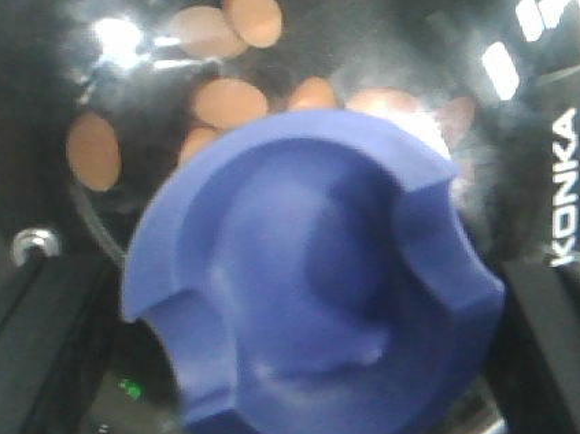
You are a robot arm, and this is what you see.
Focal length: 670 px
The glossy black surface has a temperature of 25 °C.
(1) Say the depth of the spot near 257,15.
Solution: Close to 22.1 cm.
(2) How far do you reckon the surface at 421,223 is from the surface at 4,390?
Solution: Looks like 6.2 cm.
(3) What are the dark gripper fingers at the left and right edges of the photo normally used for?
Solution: They are normally used for grasping and holding objects.
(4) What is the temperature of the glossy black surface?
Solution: 25 °C
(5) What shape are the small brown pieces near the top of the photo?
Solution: The small brown pieces are roughly oval.
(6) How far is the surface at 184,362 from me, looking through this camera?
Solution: Estimated at 10.7 cm.
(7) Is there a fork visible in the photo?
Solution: No, there is not.
